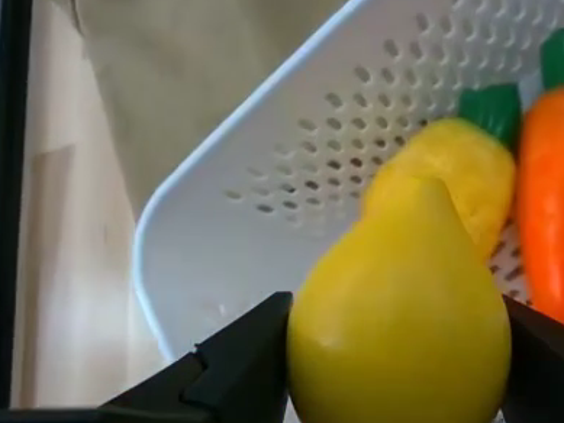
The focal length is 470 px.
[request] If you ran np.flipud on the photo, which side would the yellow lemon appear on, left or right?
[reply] right
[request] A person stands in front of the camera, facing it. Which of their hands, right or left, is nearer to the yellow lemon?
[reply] left
